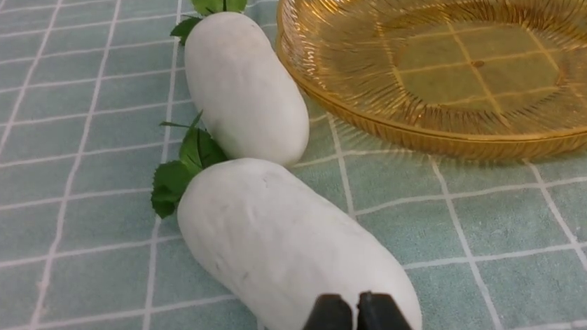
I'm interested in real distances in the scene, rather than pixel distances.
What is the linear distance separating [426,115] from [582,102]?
0.294 feet

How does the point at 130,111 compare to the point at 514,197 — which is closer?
the point at 514,197

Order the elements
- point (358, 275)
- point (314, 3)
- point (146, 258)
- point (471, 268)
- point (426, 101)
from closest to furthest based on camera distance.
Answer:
point (358, 275) < point (471, 268) < point (146, 258) < point (426, 101) < point (314, 3)

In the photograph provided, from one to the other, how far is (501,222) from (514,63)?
144 millimetres

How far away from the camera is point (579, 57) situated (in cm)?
38.9

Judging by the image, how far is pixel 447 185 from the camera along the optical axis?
12.18 inches

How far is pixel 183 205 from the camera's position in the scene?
0.269 m

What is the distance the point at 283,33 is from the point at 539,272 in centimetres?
19.9

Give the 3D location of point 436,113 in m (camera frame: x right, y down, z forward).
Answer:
(0.082, -0.029, 0.359)

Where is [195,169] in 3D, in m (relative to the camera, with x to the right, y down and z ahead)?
(-0.045, 0.002, 0.295)

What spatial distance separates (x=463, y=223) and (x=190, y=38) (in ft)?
0.588

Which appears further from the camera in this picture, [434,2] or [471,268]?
[434,2]

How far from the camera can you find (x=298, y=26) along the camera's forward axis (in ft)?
1.303

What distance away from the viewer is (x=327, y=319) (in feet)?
0.331

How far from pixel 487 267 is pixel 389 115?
0.121 m

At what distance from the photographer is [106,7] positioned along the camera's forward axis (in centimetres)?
50.6

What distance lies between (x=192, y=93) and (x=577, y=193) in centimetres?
20.1

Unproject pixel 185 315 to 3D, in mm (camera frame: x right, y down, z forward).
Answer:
(-45, 63, 268)

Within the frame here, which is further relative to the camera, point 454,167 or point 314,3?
point 314,3

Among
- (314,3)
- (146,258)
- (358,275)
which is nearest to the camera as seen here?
(358,275)

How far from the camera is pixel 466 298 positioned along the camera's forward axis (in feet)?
0.845

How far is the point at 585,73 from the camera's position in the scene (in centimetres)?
37.5

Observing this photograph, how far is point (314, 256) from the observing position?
22.2cm
